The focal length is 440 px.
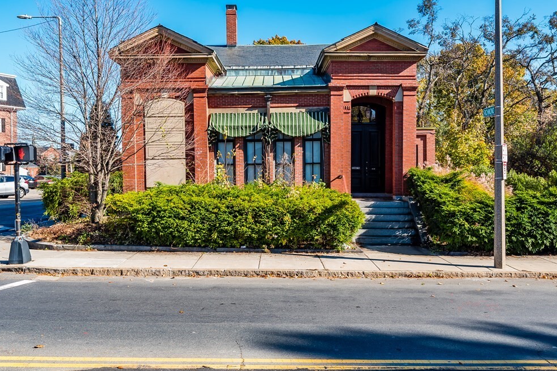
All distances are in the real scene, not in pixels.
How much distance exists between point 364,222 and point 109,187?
9.36m

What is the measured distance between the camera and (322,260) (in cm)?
1062

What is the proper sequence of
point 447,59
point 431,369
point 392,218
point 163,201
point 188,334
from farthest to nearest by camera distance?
point 447,59
point 392,218
point 163,201
point 188,334
point 431,369

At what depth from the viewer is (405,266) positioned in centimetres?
999

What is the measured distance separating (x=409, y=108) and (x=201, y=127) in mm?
7346

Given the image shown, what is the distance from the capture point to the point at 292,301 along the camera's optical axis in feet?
24.5

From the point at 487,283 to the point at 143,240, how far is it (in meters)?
8.22

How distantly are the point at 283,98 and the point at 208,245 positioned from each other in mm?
6849

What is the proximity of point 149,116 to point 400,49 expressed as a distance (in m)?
8.85

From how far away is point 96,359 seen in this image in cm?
487

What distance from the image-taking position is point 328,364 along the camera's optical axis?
190 inches

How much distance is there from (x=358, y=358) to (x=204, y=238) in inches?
273

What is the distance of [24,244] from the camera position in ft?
32.1

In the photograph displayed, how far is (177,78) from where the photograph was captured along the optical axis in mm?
15322

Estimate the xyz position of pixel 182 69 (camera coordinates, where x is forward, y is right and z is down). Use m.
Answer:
(15.65, -3.38, -4.12)

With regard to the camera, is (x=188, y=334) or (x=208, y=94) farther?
(x=208, y=94)

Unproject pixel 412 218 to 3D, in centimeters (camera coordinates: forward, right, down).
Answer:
(1366, 414, 103)

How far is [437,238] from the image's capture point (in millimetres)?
12217

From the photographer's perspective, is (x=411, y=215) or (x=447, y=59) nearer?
(x=411, y=215)

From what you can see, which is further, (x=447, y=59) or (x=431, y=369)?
(x=447, y=59)

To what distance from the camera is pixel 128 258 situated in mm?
10506

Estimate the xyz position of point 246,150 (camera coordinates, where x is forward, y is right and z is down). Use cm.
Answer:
(1617, -118, -128)

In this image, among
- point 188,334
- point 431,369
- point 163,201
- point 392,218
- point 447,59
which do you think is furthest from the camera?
point 447,59
